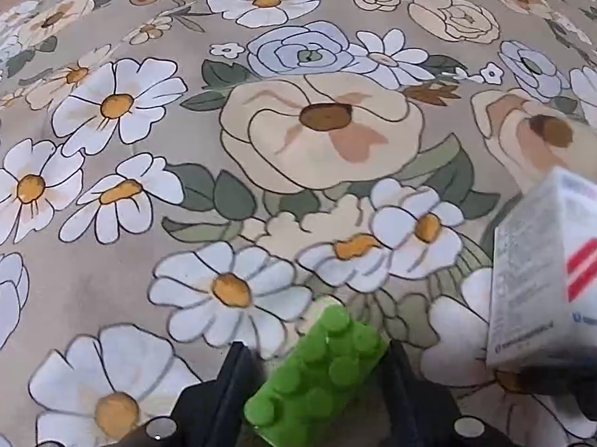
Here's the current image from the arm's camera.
**Question:** is the green studded plastic building brick over 3.7cm wide
**Answer:** no

**Question:** For this image, determine the depth of the green studded plastic building brick.
**Answer:** 9.8cm

